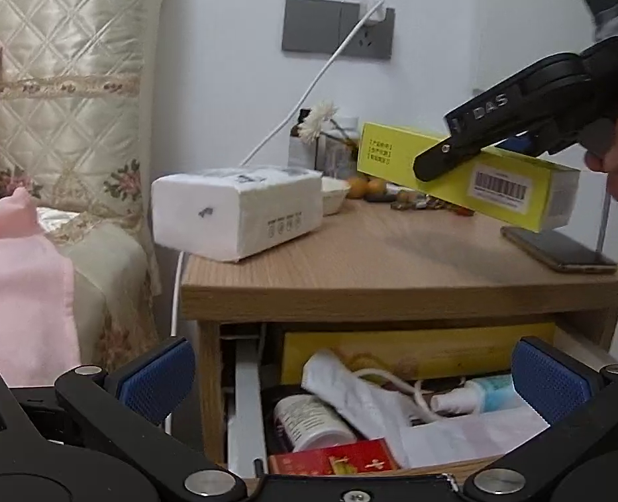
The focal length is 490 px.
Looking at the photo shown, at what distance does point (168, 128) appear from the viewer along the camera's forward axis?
2.364 feet

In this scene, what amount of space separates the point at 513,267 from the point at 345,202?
278mm

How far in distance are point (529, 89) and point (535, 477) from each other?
0.742 feet

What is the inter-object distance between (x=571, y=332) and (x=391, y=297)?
8.98 inches

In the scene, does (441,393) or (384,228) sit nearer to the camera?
(441,393)

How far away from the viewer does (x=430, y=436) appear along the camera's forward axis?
1.206 feet

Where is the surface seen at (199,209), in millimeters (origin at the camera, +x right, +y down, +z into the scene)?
(-83, -30, 365)

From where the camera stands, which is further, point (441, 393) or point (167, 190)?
point (441, 393)

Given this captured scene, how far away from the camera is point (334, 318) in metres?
0.34

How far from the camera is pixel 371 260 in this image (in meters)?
0.39

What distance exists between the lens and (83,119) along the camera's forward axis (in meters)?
0.57

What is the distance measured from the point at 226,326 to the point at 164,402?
0.28 meters

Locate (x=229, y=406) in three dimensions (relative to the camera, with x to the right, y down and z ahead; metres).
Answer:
(-0.062, 0.118, 0.362)

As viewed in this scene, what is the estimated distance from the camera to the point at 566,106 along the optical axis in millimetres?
238

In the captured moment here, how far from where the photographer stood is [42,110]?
55.3cm

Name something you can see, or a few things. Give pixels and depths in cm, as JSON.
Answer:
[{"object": "white tissue pack", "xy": [236, 209], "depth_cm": 35.0}, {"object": "yellow box", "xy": [484, 179], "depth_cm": 30.4}, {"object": "table", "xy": [405, 285], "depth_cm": 34.6}, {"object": "open drawer", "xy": [418, 410], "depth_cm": 39.2}, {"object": "phone", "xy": [558, 249], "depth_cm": 42.7}]

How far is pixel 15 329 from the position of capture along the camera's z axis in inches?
11.51
